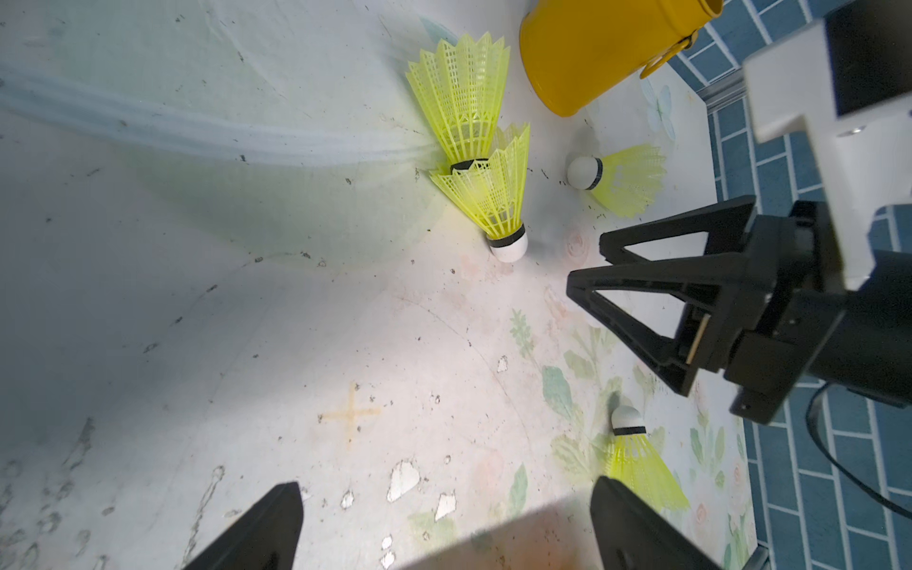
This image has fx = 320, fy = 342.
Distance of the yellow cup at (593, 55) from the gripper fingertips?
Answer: 30.0 centimeters
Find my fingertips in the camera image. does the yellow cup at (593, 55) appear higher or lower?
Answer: higher
